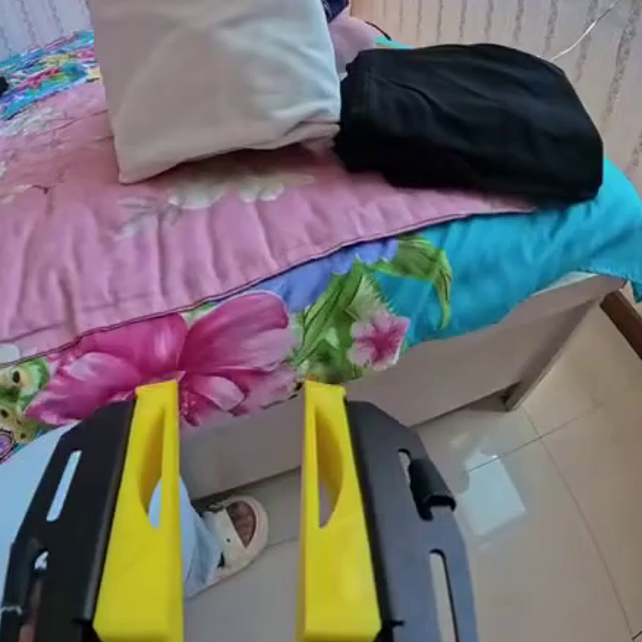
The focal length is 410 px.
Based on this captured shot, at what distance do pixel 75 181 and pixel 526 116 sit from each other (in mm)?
636

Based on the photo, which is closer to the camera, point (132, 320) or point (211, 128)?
point (132, 320)

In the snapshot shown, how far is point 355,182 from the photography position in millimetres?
515

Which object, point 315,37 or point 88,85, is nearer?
point 315,37

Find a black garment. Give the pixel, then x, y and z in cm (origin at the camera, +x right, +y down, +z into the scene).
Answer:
[468, 115], at (19.2, -26.0, 48.4)

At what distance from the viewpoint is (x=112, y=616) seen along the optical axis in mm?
49

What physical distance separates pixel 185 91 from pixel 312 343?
13.75 inches

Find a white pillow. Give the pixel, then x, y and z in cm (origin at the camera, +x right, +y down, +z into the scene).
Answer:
(211, 41), at (-11.2, -33.7, 42.5)

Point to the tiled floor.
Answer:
[588,545]

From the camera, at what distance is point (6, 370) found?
34.2cm

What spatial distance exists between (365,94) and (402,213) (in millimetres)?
166

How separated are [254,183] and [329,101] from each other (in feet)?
0.457

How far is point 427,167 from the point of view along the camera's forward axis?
1.654 ft

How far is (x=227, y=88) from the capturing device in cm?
45.1

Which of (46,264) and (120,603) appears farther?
(46,264)

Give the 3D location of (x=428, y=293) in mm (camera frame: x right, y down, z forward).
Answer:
(123, -33, 471)

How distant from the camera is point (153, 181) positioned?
525mm

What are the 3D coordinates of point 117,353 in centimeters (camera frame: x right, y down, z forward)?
(-20.0, 2.9, 37.3)

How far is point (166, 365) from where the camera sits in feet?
1.265

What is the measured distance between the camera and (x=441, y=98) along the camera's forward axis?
0.494m
